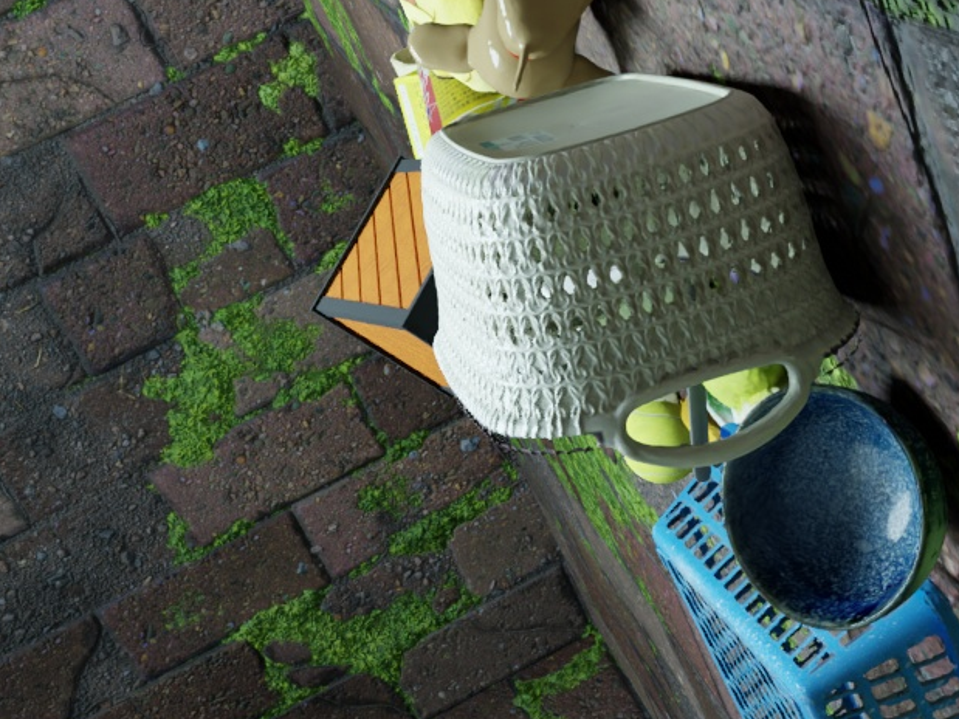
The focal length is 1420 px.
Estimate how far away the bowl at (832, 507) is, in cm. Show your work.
Edges: (754, 586), (921, 441)
Actual span ~ 10.6 cm
Apparent span = sqrt((921 - 754)**2 + (586 - 441)**2) = 221 px
Depth = focal length * actual span / apparent span = 1420 * 10.6 / 221 = 68.1 cm
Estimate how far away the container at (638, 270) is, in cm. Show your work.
Edges: (438, 315), (858, 317)
Actual span ~ 20.5 cm
Apparent span = sqrt((858 - 438)**2 + (317 - 315)**2) = 420 px
Depth = focal length * actual span / apparent span = 1420 * 20.5 / 420 = 69.3 cm
